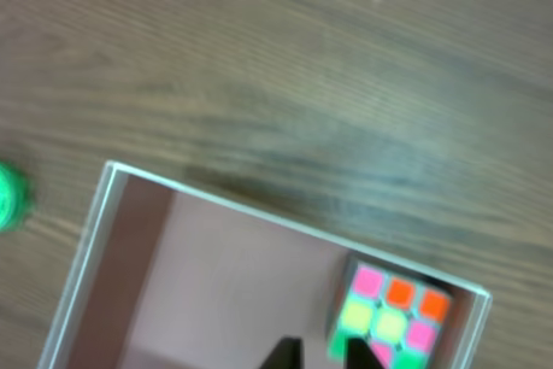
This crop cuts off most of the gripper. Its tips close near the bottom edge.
The lateral move that lines the hand up with the colour cube at (x=393, y=312) is 4.3 centimetres to the right.
Measured along the approach axis, the fingertips are short of the box at (x=205, y=277) by 16.1 centimetres.
The off-center distance of the box at (x=205, y=277) from the gripper centerline is 7.9 centimetres to the left.
